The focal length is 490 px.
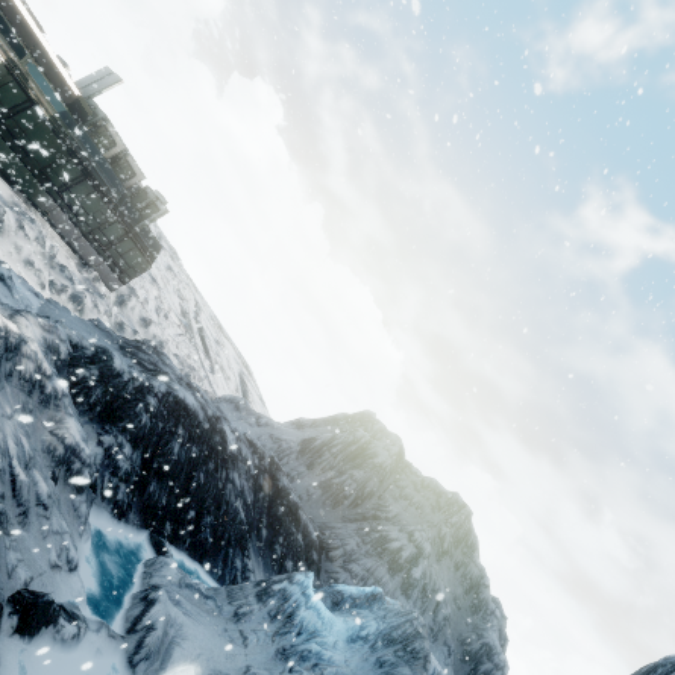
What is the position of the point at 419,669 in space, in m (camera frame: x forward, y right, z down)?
(12.09, 1.90, 7.61)

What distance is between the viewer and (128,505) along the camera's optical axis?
1310cm

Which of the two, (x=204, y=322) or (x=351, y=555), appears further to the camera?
(x=204, y=322)

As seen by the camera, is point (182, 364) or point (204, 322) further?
point (204, 322)

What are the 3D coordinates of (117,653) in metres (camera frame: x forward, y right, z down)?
(9.35, -3.99, 5.65)

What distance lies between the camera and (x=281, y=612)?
41.2 feet

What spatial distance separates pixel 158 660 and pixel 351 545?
65.1ft

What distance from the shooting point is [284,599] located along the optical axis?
12.7 metres

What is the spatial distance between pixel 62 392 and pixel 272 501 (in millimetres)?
15146

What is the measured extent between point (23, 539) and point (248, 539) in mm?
12417

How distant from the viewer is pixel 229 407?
36794mm

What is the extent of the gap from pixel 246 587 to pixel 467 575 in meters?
27.1

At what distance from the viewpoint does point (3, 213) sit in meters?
16.6

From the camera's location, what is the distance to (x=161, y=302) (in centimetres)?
3771

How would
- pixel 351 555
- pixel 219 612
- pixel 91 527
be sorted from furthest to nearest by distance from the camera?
pixel 351 555
pixel 219 612
pixel 91 527

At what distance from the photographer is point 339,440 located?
3581 centimetres

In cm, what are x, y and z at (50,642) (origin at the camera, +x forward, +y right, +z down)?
(782, -436, 458)

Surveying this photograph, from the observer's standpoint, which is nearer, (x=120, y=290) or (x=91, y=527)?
(x=91, y=527)

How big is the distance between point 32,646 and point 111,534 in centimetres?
476

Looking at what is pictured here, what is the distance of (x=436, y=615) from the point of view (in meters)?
30.5

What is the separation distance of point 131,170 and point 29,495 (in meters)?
20.0

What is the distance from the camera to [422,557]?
2895 cm

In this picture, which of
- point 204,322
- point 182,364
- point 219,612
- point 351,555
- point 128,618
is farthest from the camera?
point 204,322
